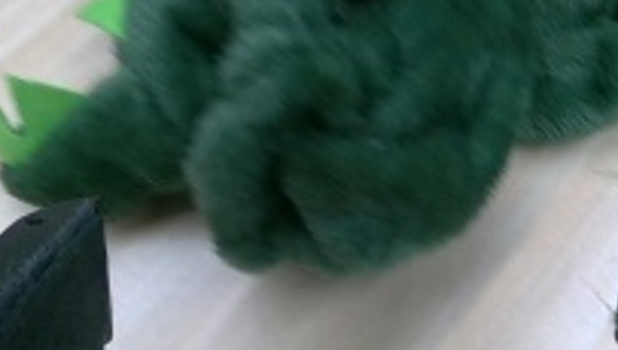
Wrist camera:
Operator: Pick the farther one: the garment at pixel (379, 89) or the light green tag at pixel (28, 117).
Robot: light green tag
Operator: What's the camera depth reading for the surface at (272, 275)? Give it in mm. Roughly is fine. Leave out the unit.
Robot: 176
Operator: Checking: how far is the garment at pixel (379, 89) from the light green tag at pixel (28, 117)? Give it in mm. Roughly is fine. Leave out the unit.
Robot: 86
Operator: Out of the surface at (229, 71) and the surface at (430, 336), which is closer in?
Robot: surface at (229, 71)
Operator: The surface at (272, 275) and the surface at (519, 245): distance? Give it in mm. Roughly is fine. Leave out the unit.
Robot: 67
Operator: does the surface at (302, 196) sit closer to the lens than the surface at (214, 318) does
(Y/N)
Robot: Y
Operator: Please report the distance between the lens and the surface at (421, 284). Give it in mm. Roughly is fine. Leave out the unit.
Robot: 175
